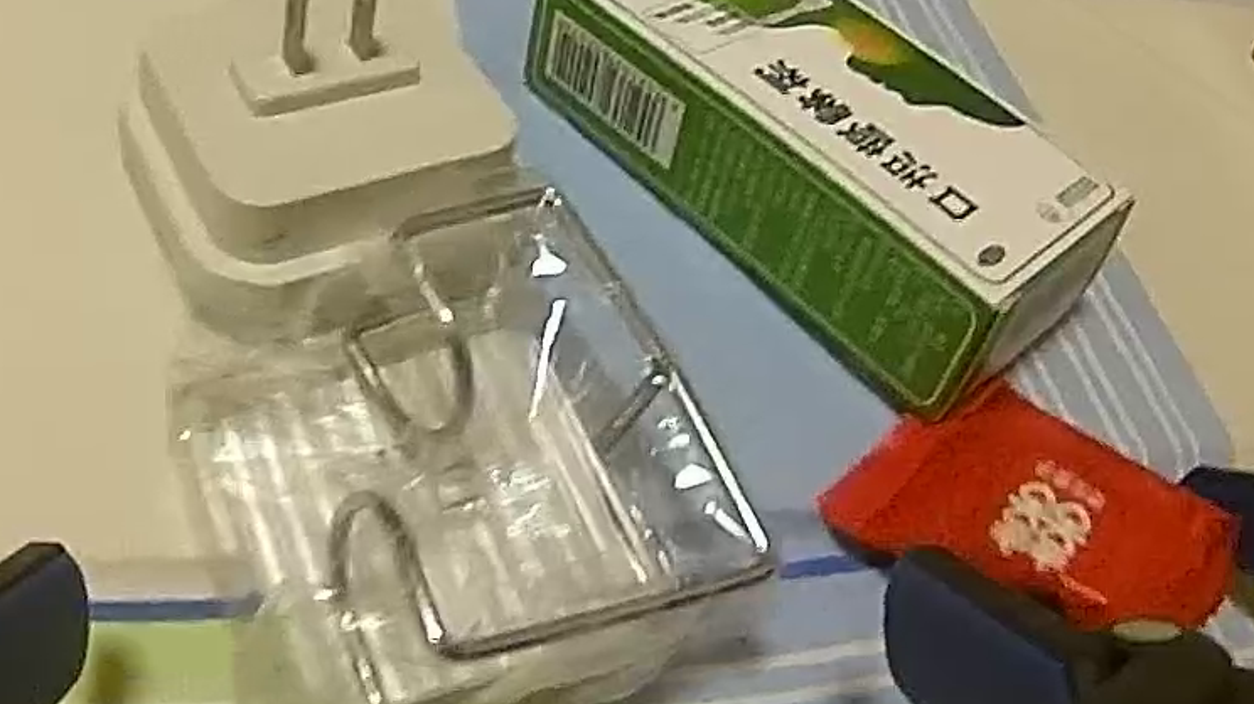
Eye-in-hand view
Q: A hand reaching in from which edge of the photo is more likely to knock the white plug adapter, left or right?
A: left
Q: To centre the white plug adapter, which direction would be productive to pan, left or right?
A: left
